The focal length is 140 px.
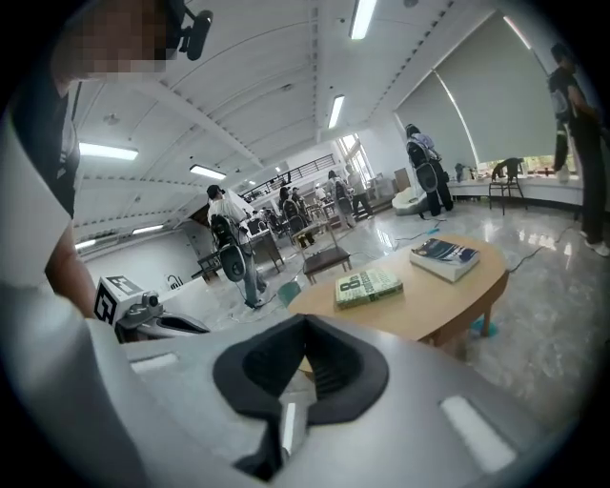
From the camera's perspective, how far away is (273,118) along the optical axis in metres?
2.366

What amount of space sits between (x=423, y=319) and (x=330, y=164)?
498.6 cm

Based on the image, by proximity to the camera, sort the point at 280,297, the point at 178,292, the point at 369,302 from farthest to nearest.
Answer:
the point at 178,292
the point at 280,297
the point at 369,302

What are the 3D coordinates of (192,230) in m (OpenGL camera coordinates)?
(-4.568, 0.524, -4.871)

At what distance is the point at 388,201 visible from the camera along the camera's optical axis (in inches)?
159.09

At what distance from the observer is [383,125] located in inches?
125.79

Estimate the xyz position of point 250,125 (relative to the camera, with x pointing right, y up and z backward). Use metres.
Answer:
(-1.112, 2.349, -2.282)

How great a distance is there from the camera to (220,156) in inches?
111.31

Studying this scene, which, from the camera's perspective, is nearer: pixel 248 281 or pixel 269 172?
pixel 248 281

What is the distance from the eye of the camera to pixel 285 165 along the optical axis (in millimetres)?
4441

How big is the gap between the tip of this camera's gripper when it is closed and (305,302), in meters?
0.606

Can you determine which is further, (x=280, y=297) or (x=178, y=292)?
(x=178, y=292)

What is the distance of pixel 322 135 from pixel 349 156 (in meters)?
1.354

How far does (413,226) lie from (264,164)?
4.276m

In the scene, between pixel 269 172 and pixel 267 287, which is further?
pixel 269 172

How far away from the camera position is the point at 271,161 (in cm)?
405.2

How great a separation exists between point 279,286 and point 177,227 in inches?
210.37

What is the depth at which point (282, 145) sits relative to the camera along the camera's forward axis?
11.955 ft

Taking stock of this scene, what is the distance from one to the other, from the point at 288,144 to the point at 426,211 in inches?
155.61

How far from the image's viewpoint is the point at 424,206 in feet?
7.865

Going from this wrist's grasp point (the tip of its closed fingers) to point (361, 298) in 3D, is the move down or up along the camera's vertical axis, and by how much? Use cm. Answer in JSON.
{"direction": "down", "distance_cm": 15.2}

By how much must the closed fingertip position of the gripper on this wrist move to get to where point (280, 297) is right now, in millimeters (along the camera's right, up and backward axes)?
(-221, -438, -1129)

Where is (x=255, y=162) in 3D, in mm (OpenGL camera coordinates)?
(-1479, 2382, -3790)

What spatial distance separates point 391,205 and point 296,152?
10.902ft

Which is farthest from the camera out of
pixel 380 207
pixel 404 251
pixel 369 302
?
pixel 380 207

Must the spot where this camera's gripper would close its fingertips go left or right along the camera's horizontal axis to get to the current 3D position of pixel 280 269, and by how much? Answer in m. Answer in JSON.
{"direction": "left", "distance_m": 0.495}

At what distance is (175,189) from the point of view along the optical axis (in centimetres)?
280.1
